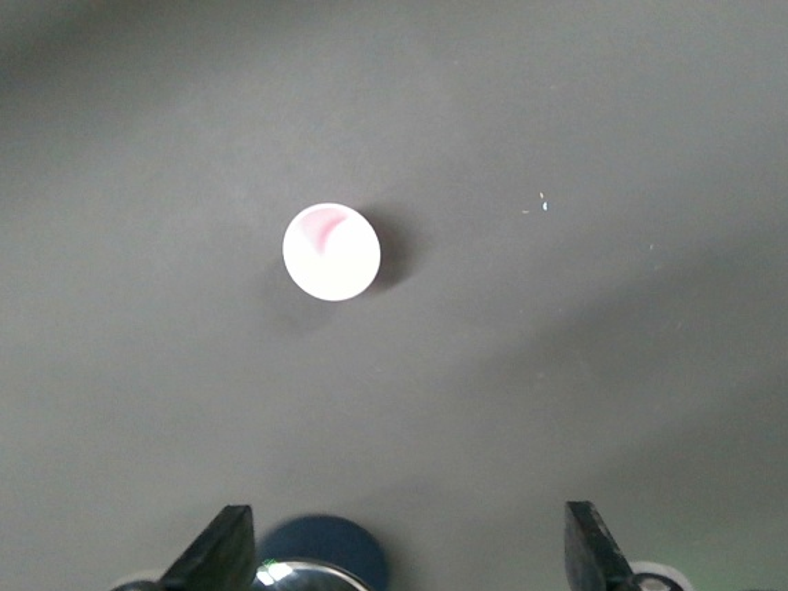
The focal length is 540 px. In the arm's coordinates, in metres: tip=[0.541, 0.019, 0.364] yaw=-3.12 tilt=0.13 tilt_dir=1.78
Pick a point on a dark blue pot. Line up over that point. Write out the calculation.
Dark blue pot: at (328, 540)
Spot straight below the gripper: (425, 321)
Offset right in the image ~ -0.104 m
Offset up in the image ~ -0.215 m
Image right, in the arm's axes = (cos(yaw), sin(yaw)) = (cos(-3.12), sin(-3.12)) = (-1.000, -0.022)
Image up, in the arm's axes = (-sin(yaw), cos(yaw)) = (0.022, -1.000)
Move = offset right * image right + offset up * image up = -0.104 * (-1.000, -0.022) + (-0.215) * (0.022, -1.000) = (0.099, 0.217) m
New position = tip + move = (0.541, 0.019) + (0.099, 0.217) = (0.640, 0.236) m
Distance to move = sqrt(0.099**2 + 0.217**2) = 0.239 m
Lined up before the move (within 0.02 m)? 0.239 >= 0.02, so no
